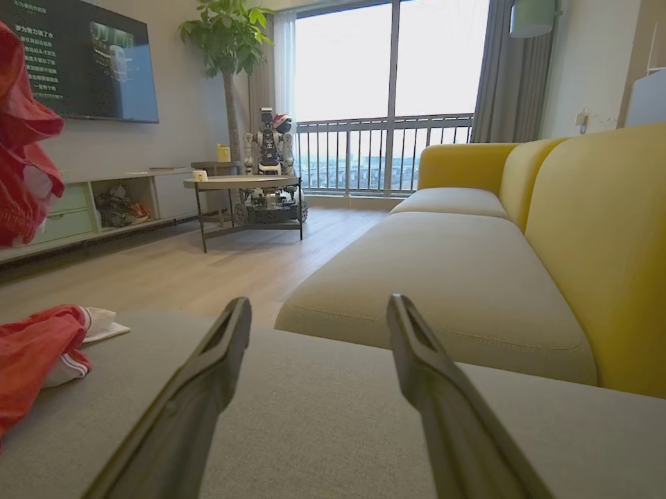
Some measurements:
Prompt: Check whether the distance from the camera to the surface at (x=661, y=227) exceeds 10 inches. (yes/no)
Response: Yes.

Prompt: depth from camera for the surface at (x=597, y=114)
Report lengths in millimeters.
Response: 1550 millimeters.

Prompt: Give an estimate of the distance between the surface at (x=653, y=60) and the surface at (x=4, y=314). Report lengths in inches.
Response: 105.8 inches.

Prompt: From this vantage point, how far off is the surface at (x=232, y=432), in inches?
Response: 11.8 inches.

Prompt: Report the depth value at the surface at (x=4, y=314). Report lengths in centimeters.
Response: 133.4 centimeters.

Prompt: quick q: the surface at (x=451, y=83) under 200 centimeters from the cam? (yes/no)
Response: No.

